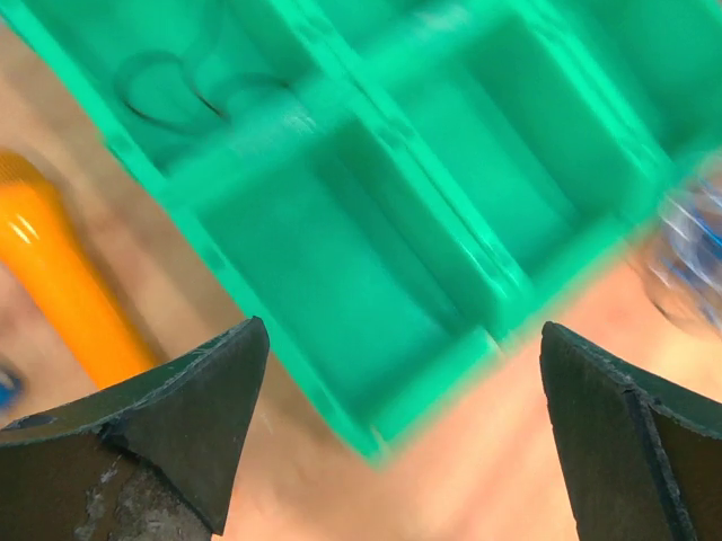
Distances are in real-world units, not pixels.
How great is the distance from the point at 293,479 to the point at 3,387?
172 millimetres

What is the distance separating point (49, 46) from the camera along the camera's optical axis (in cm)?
25.6

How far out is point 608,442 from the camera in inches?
3.75

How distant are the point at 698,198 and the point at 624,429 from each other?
363mm

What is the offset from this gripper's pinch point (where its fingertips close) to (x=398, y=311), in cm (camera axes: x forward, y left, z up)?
(18.3, -1.4, -0.9)

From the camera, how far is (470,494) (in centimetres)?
32.4

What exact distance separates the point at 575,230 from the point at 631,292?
7.1cm

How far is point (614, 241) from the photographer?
1.030 ft

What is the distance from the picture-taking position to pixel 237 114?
336mm

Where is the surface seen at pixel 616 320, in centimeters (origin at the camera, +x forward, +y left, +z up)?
(35.2, -19.4, -3.8)

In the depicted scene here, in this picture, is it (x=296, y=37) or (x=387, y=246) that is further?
(x=387, y=246)

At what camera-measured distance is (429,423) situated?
32.8 centimetres

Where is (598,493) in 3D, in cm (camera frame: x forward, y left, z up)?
(9.9, -5.1, -4.8)

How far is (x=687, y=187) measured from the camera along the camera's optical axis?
1.098 feet

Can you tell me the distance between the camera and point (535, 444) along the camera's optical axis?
0.333 meters

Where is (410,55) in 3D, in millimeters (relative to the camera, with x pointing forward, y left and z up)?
(276, -28, 122)

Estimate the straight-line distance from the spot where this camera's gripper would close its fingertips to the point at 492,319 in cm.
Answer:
15.0

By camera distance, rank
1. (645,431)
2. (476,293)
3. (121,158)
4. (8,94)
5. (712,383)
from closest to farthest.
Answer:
(645,431) → (121,158) → (476,293) → (8,94) → (712,383)

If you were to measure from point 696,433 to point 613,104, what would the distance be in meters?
0.271

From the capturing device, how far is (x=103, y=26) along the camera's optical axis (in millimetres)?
331

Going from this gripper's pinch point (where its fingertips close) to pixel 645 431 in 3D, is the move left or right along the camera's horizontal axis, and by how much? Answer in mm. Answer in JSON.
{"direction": "right", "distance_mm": 37}

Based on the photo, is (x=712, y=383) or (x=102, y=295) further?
(x=712, y=383)

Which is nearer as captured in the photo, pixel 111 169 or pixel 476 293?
pixel 476 293

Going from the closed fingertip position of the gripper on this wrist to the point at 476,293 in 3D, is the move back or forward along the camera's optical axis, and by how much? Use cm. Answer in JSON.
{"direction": "forward", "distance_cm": 13.3}

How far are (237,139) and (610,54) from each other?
311 mm

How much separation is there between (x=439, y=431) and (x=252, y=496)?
4.99 inches

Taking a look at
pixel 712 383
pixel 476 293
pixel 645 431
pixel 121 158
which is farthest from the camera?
pixel 712 383
